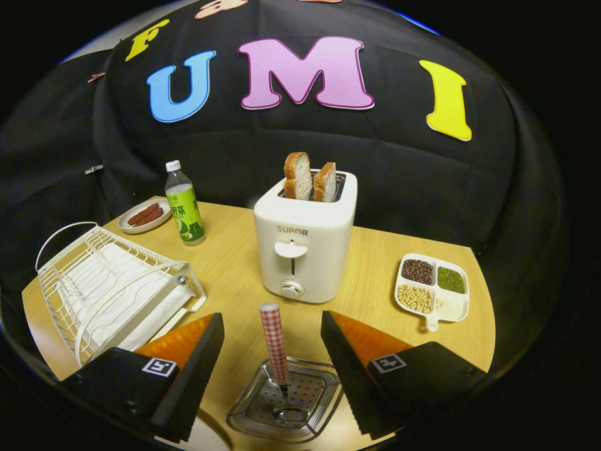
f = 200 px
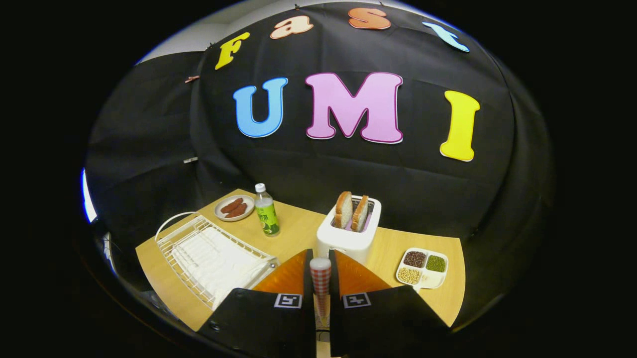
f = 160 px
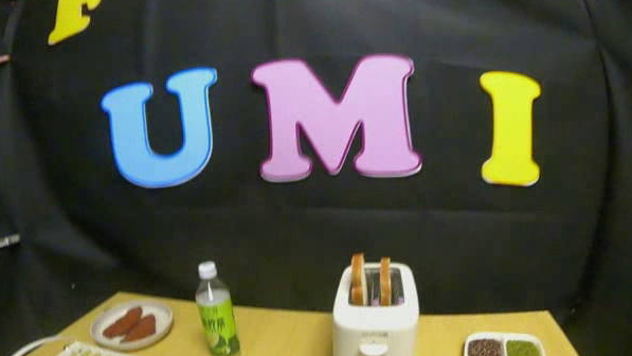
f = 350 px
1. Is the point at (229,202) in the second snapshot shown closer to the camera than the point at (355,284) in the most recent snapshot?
no
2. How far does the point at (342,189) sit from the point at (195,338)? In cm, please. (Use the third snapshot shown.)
48.2 cm
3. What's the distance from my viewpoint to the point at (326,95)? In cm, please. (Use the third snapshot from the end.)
40.6 cm
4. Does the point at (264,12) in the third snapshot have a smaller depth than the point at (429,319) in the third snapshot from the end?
no
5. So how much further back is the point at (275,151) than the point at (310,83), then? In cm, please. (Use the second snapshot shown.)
20.1 cm
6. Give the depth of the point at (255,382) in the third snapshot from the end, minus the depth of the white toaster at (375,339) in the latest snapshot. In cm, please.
-23.6 cm
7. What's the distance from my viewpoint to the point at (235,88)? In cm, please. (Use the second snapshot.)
59.5 cm
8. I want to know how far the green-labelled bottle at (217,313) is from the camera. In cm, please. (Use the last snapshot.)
51.4 cm
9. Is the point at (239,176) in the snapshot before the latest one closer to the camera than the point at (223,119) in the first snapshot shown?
no
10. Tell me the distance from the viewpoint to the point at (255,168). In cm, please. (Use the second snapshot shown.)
77.7 cm
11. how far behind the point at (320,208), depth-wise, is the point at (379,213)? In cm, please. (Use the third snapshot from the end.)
33.0 cm
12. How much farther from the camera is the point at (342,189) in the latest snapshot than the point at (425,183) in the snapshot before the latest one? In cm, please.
22.9 cm
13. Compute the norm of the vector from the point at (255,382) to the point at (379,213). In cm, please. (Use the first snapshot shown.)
53.9 cm
